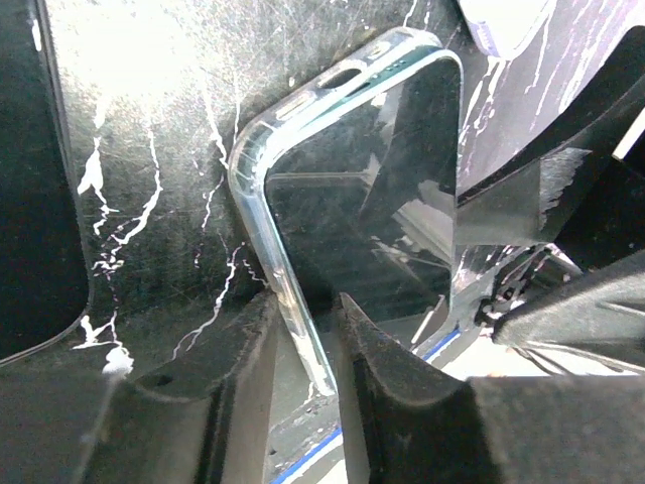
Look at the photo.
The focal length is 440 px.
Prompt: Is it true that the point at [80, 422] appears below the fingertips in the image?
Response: Yes.

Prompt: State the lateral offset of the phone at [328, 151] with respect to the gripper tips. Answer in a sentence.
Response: For the fingers to line up with the phone at [328, 151], the hand should shift 0.7 cm right.

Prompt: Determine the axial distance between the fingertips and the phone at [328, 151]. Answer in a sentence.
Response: The forward offset of the phone at [328, 151] from the gripper's fingertips along the gripper's pointing direction is 0.6 cm.

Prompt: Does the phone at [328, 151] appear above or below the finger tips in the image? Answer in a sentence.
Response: In the image, the phone at [328, 151] is above the finger tips.

